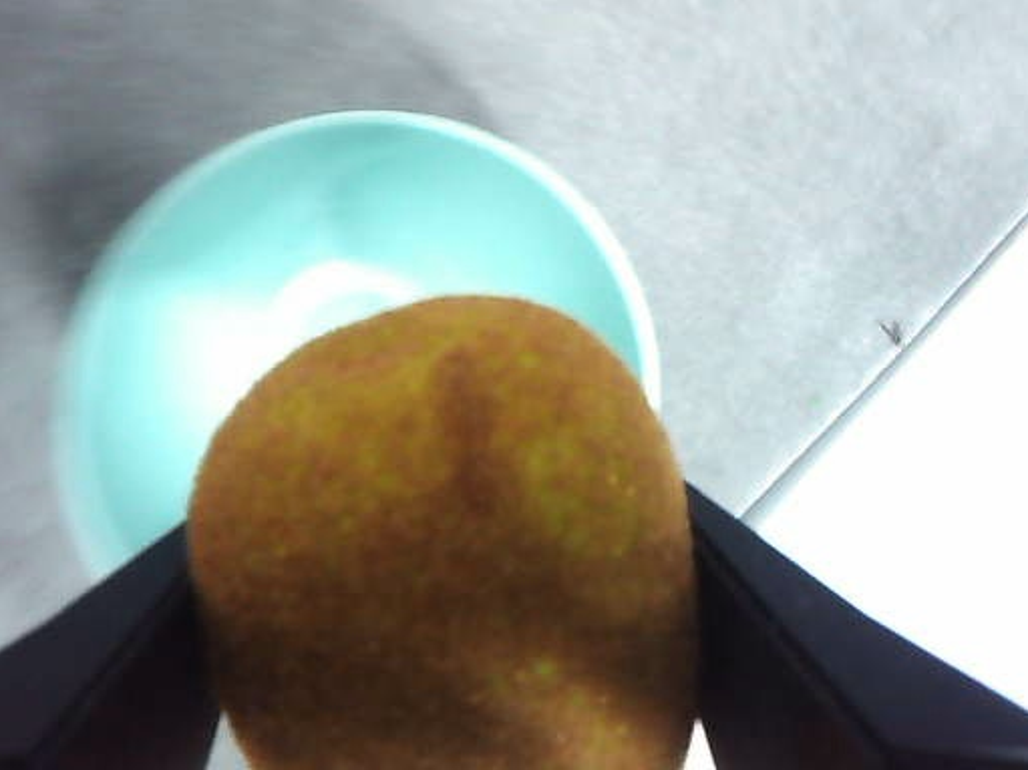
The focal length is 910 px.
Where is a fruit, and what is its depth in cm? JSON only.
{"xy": [441, 567], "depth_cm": 8.2}
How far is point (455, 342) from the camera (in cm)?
9.5
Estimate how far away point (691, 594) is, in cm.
9.3
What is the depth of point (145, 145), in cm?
23.1
